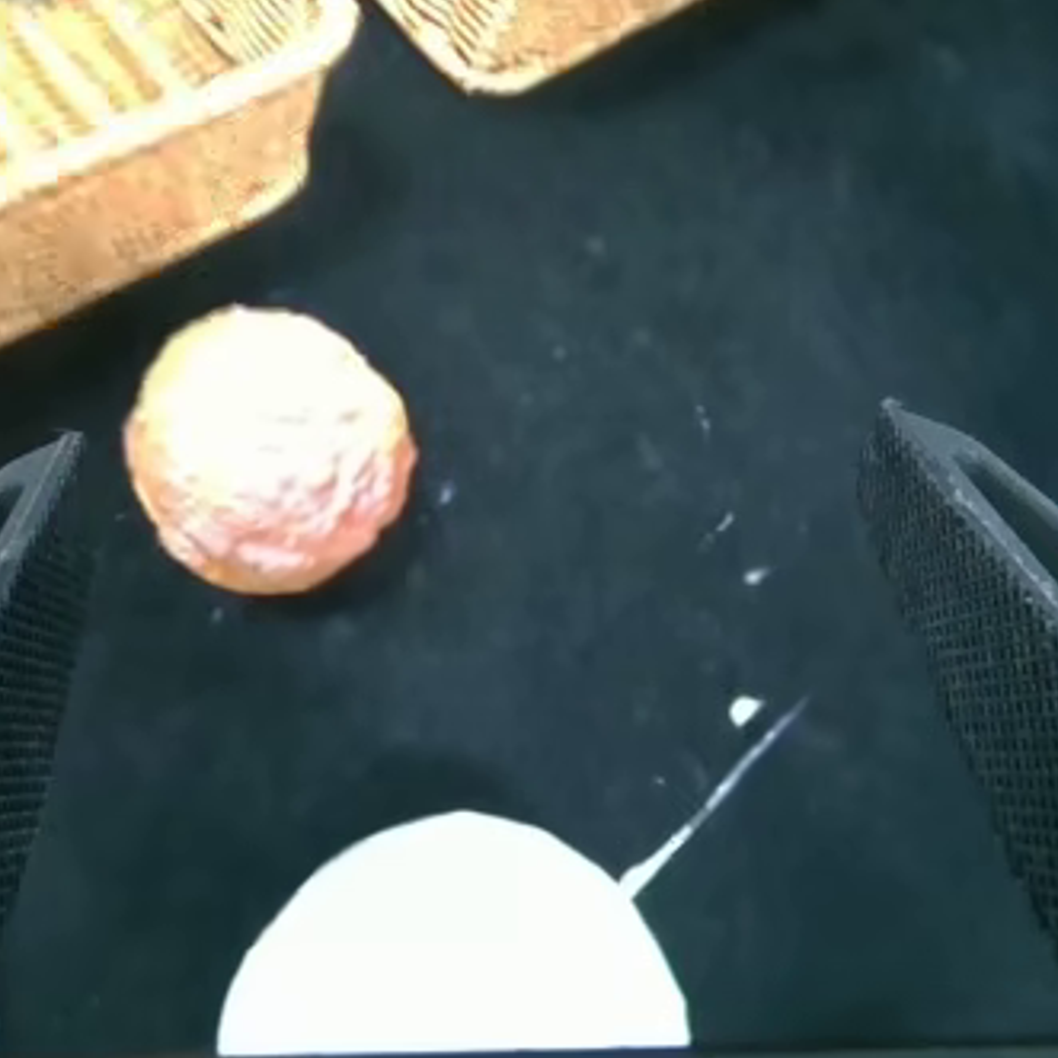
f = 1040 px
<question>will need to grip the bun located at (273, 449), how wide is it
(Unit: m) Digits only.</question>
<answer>0.07</answer>
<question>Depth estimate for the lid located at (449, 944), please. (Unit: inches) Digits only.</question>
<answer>9</answer>
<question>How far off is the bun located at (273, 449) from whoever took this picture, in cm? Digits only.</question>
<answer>25</answer>
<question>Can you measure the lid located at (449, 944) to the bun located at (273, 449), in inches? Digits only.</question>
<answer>5</answer>
